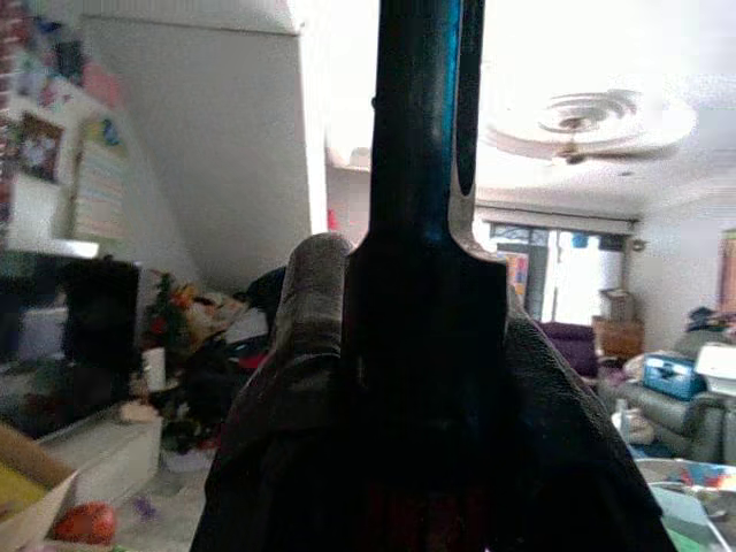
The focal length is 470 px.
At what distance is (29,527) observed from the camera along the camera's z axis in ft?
2.858

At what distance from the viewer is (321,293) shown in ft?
0.277

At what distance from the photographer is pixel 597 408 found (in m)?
0.074
